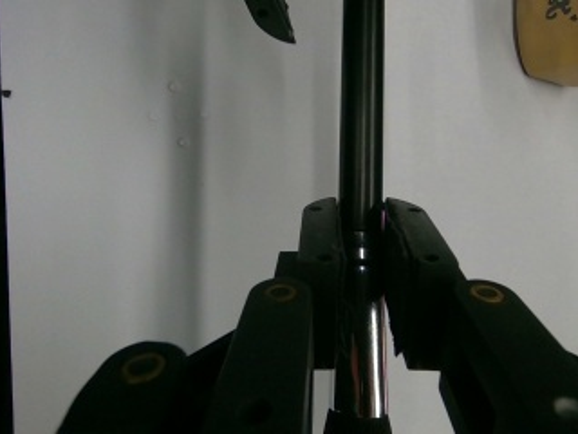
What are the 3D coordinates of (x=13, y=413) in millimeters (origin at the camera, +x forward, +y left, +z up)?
(140, 91, -66)

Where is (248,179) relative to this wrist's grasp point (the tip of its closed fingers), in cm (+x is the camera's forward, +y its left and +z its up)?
(6.1, 3.7, 2.2)

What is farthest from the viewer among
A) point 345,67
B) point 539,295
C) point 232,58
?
point 539,295

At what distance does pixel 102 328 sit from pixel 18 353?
0.082 ft

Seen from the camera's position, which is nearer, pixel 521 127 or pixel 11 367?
pixel 11 367

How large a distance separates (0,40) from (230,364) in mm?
151

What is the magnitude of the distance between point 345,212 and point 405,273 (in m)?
0.023

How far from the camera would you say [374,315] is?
8.6 centimetres

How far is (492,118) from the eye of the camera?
227 mm

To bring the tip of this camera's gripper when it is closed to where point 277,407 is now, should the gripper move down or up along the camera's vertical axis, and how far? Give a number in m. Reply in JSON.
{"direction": "down", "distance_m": 0.016}

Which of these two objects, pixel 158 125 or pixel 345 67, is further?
pixel 158 125

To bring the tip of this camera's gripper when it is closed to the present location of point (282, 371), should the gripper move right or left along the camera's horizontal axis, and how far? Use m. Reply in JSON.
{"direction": "left", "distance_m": 0.020}

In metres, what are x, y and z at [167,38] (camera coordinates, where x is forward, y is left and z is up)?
(0.163, 0.049, 0.072)

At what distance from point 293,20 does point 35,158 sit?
0.121 metres

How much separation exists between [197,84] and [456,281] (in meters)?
0.136

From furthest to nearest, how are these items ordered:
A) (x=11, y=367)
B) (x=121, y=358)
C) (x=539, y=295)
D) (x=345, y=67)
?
1. (x=539, y=295)
2. (x=11, y=367)
3. (x=345, y=67)
4. (x=121, y=358)

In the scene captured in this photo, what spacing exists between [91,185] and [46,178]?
0.014 metres

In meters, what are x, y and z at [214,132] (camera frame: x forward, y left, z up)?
(0.168, 0.031, 0.035)

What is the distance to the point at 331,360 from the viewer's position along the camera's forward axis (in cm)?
7.4

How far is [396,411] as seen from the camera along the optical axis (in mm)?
189

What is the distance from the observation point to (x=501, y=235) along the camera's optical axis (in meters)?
0.223

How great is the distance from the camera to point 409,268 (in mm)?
74

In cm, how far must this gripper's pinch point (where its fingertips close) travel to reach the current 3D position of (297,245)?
6.8

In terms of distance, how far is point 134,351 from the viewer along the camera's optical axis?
62 millimetres

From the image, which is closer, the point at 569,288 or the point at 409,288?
the point at 409,288

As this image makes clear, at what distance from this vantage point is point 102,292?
150mm

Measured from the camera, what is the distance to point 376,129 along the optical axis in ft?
0.296
